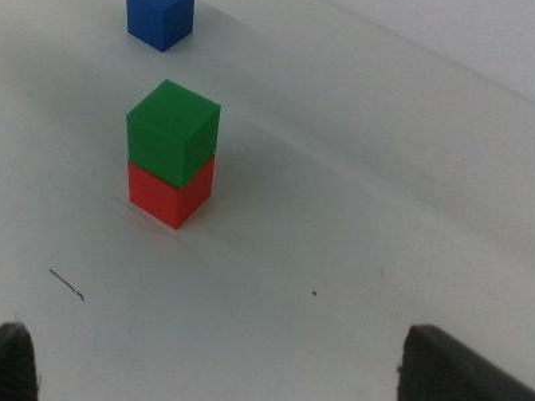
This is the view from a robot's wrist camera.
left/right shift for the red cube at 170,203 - 2.2 cm to the left
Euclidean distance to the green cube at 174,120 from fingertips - 32.0 cm
